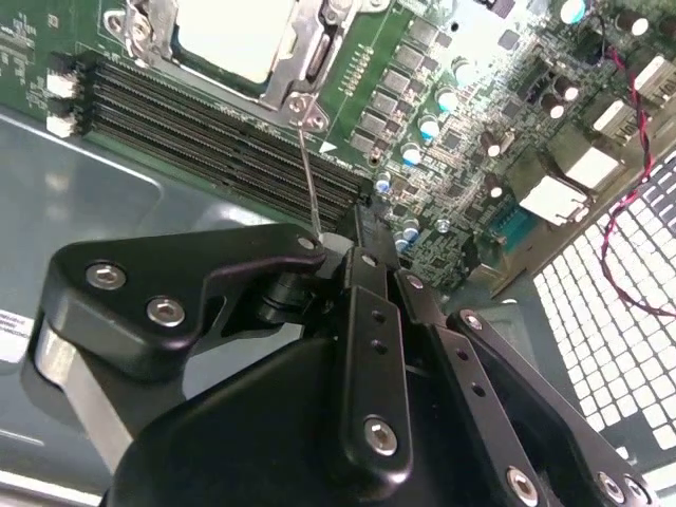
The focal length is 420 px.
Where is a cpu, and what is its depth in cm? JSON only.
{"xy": [235, 36], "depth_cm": 16.9}
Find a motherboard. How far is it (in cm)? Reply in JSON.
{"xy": [465, 138], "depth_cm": 19.6}
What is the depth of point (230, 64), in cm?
17.6
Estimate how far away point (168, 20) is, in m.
0.168
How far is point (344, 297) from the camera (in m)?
0.097
